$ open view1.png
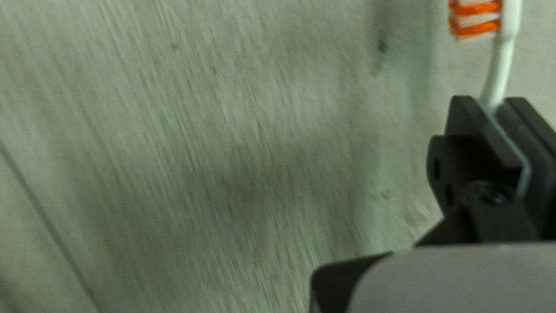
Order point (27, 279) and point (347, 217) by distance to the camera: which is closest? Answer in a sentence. Point (347, 217) is closer.
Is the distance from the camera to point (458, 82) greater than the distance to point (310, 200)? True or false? false
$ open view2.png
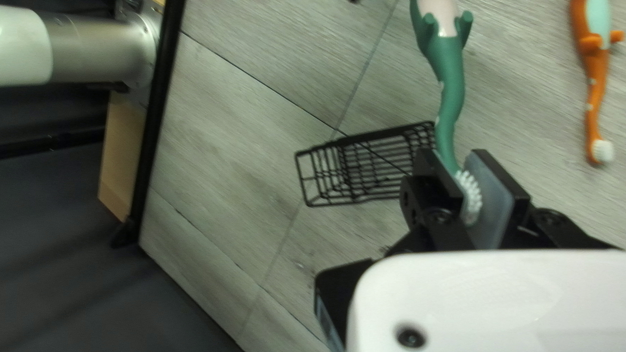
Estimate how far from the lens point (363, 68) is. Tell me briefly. About 40.2 centimeters from the camera.
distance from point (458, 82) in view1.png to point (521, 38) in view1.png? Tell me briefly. Just about 2.4 centimeters.
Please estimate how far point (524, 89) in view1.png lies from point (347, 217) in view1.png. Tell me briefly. Around 8.6 centimeters.
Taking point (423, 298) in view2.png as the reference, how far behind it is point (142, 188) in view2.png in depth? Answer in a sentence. That's about 61.1 centimeters.
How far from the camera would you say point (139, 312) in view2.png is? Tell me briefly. Roughly 71.4 centimeters from the viewpoint.
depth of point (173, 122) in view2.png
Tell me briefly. Maybe 60.1 centimeters.
